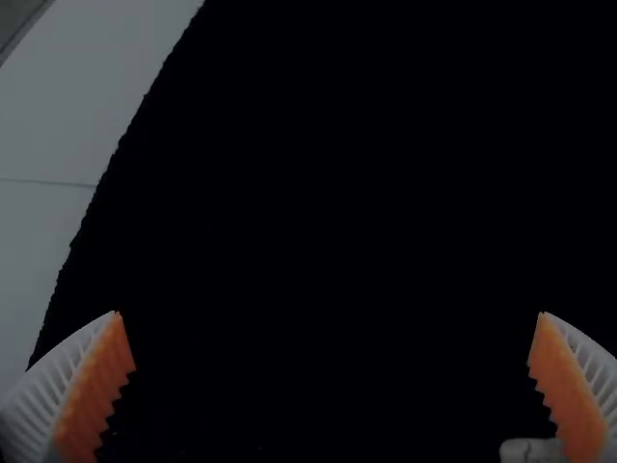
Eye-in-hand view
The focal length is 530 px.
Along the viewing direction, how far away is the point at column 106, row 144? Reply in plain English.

The camera is separated from the point at column 106, row 144 by 11.7 in.

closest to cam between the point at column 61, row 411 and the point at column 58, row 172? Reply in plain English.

Between the point at column 61, row 411 and the point at column 58, row 172, the one more in the foreground is the point at column 61, row 411.

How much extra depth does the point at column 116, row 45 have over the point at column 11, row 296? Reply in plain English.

The depth of the point at column 116, row 45 exceeds that of the point at column 11, row 296 by 4.7 in.

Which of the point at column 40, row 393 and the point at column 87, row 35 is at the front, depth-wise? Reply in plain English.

For the point at column 40, row 393 versus the point at column 87, row 35, closer to the camera is the point at column 40, row 393.

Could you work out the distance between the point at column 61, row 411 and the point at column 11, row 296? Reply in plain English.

The straight-line distance between the point at column 61, row 411 and the point at column 11, row 296 is 8.0 in.

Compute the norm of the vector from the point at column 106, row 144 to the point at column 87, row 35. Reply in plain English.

Measured in 3D, the distance from the point at column 106, row 144 to the point at column 87, row 35 is 5.9 in.

